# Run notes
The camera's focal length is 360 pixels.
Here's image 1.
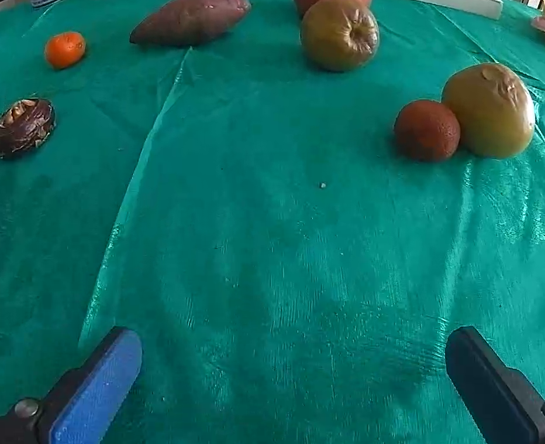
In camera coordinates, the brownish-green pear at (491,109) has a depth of 14 cm.
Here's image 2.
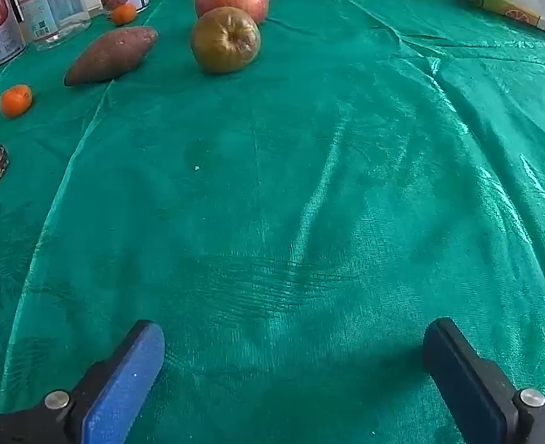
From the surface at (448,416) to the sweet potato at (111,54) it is 30 cm.
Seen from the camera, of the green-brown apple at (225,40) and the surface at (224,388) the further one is the green-brown apple at (225,40).
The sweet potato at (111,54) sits 24 cm from the camera.
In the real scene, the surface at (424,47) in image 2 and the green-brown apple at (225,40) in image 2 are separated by 16 cm, point to point.
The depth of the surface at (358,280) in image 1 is 13 cm.
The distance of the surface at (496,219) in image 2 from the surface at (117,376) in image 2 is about 16 cm.
